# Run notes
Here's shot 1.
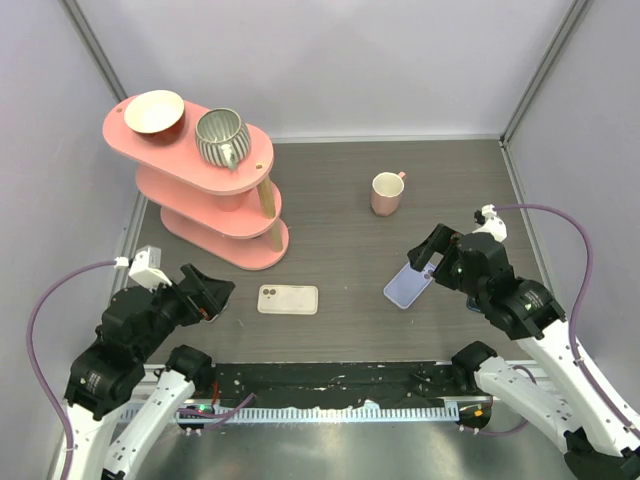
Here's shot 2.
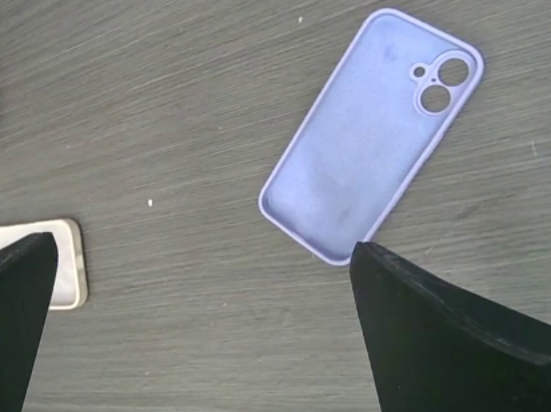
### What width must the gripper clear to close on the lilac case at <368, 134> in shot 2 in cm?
7.7

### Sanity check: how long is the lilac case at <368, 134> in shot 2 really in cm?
15.3

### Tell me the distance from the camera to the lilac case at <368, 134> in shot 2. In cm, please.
32.4

